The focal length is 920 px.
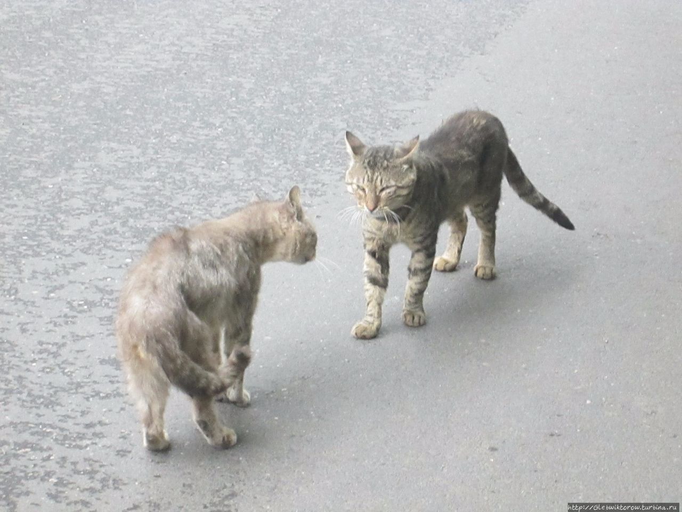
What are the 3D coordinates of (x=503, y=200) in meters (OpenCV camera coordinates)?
(1.08, -0.37, 6.07)

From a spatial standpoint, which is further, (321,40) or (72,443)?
(321,40)

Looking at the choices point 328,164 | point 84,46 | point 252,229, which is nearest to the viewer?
point 252,229

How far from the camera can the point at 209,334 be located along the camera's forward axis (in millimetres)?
3703

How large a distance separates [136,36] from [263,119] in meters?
1.96

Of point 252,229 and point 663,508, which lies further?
point 252,229

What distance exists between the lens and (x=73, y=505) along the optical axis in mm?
3438

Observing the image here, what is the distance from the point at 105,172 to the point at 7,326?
1.72 metres

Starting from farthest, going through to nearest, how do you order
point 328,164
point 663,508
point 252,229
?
point 328,164
point 252,229
point 663,508

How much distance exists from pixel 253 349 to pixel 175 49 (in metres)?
4.16

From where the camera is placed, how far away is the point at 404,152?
466 cm

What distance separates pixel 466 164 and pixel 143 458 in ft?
7.71

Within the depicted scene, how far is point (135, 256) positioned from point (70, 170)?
46.0 inches

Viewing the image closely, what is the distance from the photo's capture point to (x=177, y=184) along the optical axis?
5848 mm

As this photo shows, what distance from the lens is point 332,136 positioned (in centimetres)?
665

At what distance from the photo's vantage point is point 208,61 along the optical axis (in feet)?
25.2

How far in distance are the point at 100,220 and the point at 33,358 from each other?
1.34m

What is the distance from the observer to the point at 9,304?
4.61m

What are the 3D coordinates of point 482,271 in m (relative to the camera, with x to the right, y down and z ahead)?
(0.81, 0.09, 5.23)

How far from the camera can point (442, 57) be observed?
8.18 meters

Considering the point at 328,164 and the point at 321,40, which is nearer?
the point at 328,164

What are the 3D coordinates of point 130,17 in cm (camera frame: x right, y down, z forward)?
(-193, -218, 841)

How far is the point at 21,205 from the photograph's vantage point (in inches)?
216
